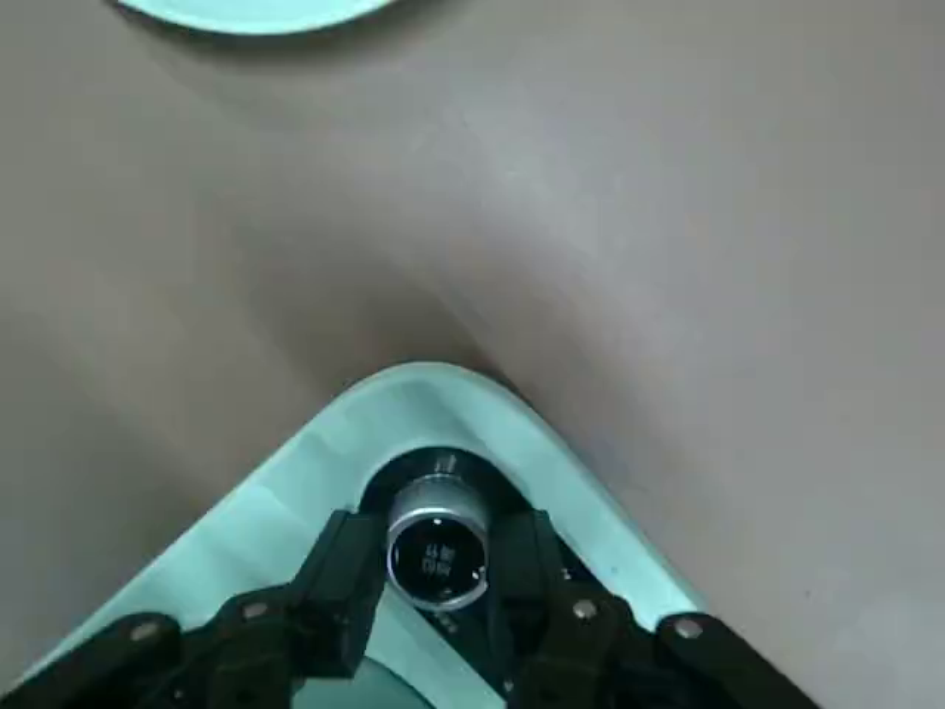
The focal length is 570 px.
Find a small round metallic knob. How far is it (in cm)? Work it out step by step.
Location: (437, 531)
Edge pixels: (437, 474), (437, 610)
Apparent size = 610 - 474 = 136 px
Physical size: about 3.7 cm
Distance from the camera = focal length * physical size / apparent size = 570 * 3.7 / 136 = 15.5 cm
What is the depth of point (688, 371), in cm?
21.9
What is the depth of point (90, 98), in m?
0.21
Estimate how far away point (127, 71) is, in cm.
20.6
